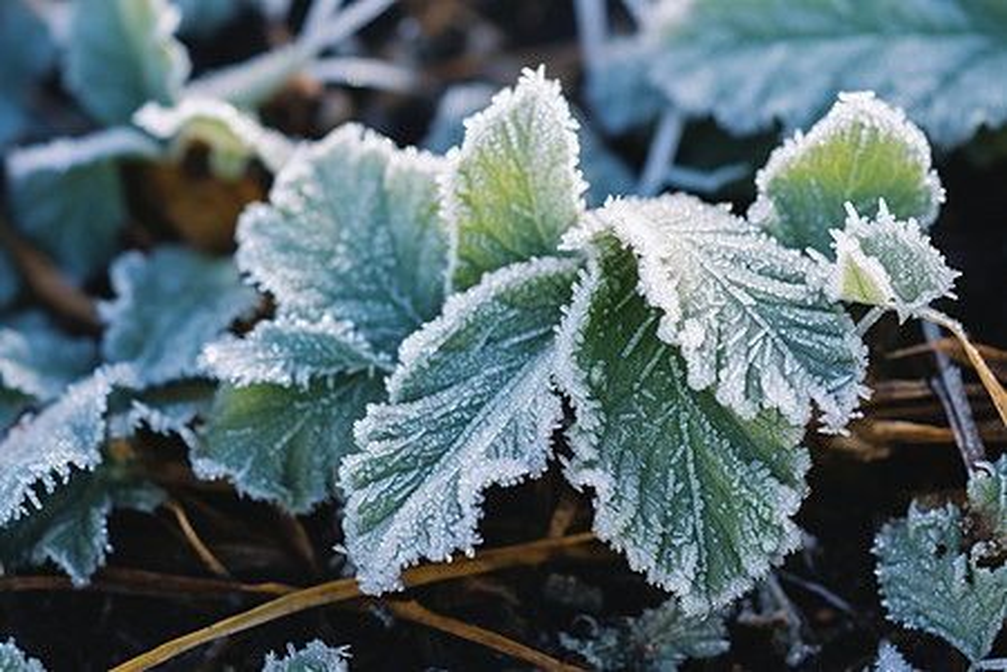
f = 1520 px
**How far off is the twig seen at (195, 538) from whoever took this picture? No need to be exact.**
9 inches from the camera.

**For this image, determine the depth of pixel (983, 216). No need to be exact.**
10 inches.

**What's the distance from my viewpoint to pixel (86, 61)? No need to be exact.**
That's 11 inches.

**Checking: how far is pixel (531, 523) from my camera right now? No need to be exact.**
Maybe 9 inches.

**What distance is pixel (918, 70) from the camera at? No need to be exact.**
10 inches.

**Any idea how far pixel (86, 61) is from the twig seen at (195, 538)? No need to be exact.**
I'd say 4 inches.

